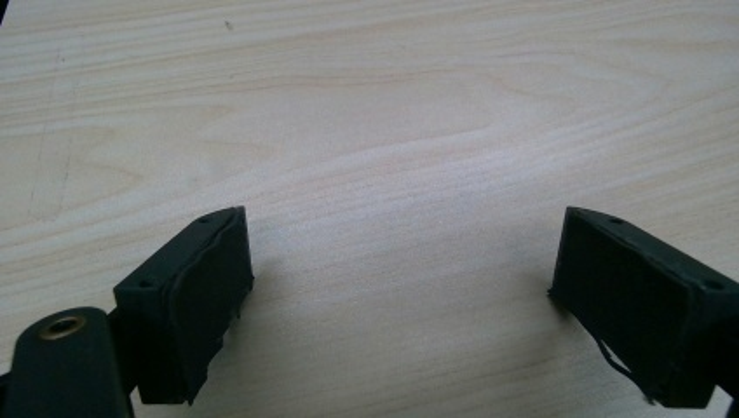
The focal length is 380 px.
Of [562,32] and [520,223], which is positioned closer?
[520,223]

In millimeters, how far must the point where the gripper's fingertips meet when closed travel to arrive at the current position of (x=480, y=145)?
40

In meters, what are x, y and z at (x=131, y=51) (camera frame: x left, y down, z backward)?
(0.093, -0.062, -0.146)

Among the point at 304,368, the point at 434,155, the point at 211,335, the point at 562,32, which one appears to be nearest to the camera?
the point at 211,335

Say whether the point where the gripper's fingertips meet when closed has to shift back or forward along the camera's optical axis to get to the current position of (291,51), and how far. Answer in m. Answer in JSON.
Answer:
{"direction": "forward", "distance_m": 0.032}

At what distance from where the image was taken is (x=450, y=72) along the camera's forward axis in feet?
0.457

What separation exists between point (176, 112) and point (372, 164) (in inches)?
2.82

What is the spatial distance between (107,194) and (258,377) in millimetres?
75

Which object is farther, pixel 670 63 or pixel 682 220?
pixel 670 63

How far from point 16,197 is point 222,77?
75mm

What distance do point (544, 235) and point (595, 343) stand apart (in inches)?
1.20

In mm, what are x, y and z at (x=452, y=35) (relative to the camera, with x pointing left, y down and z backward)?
(-33, -68, -149)

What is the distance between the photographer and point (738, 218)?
0.111 m

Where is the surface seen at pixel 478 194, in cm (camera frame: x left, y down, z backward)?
(-3.3, -0.5, -11.5)

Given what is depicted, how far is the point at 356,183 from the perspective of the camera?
4.64 inches

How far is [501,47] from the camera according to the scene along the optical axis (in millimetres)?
145

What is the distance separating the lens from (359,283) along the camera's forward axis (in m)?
0.103

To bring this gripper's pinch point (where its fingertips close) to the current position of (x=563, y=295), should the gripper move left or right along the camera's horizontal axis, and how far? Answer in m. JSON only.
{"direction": "right", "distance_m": 0.040}

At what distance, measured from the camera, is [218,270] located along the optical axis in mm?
76

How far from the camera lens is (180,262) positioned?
0.218 ft

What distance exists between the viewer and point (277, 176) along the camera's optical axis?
119mm

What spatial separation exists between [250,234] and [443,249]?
56mm

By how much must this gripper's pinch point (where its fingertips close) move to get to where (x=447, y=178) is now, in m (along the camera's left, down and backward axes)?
(-0.015, -0.017, -0.005)

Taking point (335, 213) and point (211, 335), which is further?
point (335, 213)

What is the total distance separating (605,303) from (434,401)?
0.044 metres

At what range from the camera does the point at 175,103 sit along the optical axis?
5.26 inches

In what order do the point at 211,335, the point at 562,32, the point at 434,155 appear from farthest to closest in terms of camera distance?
the point at 562,32 → the point at 434,155 → the point at 211,335
